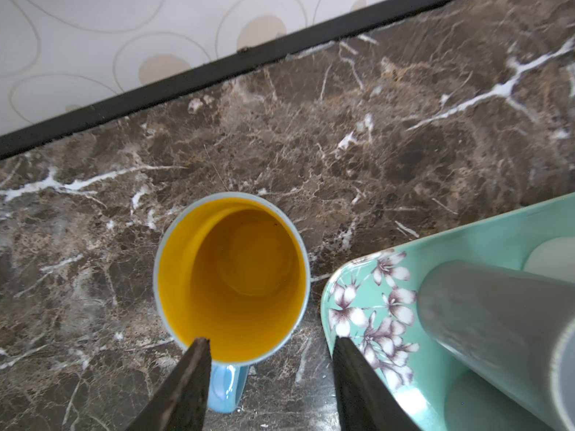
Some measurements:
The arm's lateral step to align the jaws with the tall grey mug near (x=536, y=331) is 0.13 m right.
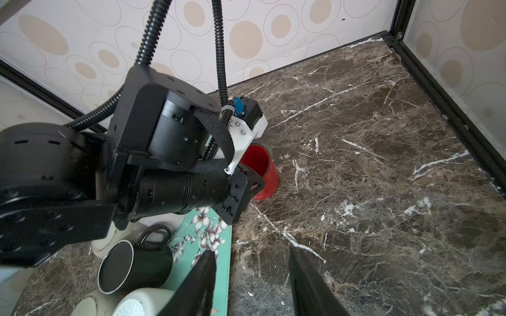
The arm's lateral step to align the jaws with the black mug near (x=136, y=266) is 0.21 m left.
